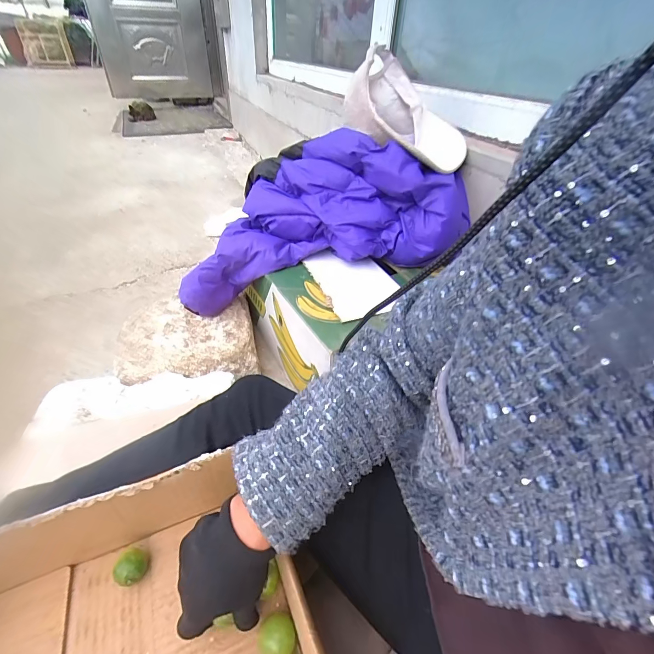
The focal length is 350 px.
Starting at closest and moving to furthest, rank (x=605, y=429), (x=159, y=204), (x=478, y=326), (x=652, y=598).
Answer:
(x=652, y=598) < (x=605, y=429) < (x=478, y=326) < (x=159, y=204)

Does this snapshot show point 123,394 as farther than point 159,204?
No

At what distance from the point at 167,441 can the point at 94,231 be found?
3.642ft

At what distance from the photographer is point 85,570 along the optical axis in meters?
0.379

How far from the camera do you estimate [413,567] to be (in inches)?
14.50

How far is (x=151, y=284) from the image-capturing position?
0.990 m

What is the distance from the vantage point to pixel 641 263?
0.487ft

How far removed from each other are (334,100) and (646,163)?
117.3cm

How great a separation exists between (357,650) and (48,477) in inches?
17.77

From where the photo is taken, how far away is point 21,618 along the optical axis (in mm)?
344

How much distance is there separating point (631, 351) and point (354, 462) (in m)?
0.226

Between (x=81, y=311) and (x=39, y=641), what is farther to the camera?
(x=81, y=311)

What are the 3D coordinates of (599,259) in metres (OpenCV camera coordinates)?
(0.122, -0.030, 0.157)

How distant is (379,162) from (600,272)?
483 mm

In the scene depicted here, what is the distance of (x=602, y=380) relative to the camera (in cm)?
15.9

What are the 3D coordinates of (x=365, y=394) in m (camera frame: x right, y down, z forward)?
(0.033, 0.060, 0.311)

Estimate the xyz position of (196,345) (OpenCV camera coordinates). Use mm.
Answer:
(-256, 36, 668)

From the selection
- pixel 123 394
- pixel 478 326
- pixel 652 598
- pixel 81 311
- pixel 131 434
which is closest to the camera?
pixel 652 598

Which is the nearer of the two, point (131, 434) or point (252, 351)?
point (131, 434)

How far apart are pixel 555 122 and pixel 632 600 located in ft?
0.698

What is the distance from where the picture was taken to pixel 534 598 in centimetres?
17.6

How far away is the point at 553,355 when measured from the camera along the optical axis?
164 millimetres

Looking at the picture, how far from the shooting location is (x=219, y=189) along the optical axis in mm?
1586
